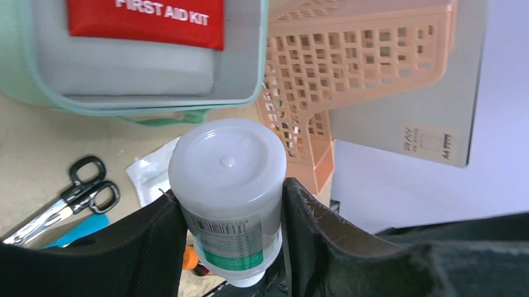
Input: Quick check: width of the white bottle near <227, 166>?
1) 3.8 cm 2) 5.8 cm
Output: 1
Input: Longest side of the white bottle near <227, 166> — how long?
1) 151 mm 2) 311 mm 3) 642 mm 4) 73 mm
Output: 4
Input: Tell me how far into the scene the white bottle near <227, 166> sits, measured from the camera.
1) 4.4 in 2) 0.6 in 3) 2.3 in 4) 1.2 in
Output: 1
